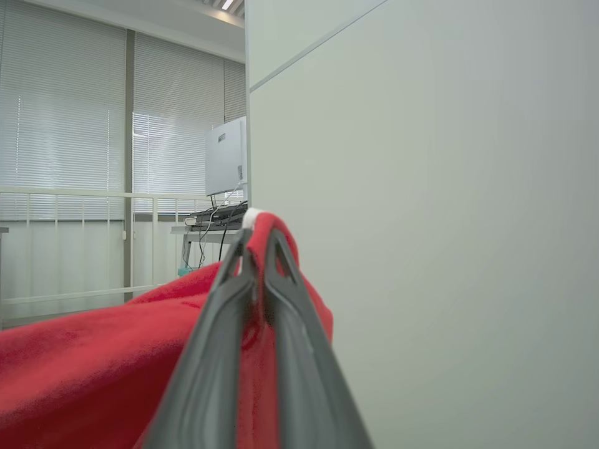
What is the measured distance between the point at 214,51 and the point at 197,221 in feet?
5.869

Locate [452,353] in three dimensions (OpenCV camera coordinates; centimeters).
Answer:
(26.8, 22.9, 57.3)

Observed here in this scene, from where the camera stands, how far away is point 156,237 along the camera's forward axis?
235.4 centimetres

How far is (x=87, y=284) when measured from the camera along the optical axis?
2.043 m

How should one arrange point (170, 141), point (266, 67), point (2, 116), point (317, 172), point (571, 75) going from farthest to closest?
point (170, 141) → point (2, 116) → point (266, 67) → point (317, 172) → point (571, 75)

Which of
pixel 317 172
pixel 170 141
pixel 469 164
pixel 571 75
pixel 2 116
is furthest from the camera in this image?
pixel 170 141

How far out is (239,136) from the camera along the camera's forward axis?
1410 mm

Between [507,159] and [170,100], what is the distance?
2.596 meters

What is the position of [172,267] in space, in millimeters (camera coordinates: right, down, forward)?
(-1027, 344, 2379)

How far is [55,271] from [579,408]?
2556 millimetres

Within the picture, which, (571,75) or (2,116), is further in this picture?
(2,116)

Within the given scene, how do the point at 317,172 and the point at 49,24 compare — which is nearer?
the point at 317,172

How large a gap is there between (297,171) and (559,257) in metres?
0.596

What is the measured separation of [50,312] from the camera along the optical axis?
1.854 m

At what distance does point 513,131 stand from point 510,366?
372 millimetres

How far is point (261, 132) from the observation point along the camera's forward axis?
102.9cm

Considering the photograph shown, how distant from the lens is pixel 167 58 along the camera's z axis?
2.458 metres

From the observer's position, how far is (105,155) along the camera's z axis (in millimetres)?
2164

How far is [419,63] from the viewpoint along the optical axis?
637mm

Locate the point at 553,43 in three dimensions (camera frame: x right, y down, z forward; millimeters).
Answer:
(380, -273, 485)

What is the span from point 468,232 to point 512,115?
201mm

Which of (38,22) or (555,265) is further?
(38,22)

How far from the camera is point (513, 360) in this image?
0.508 metres
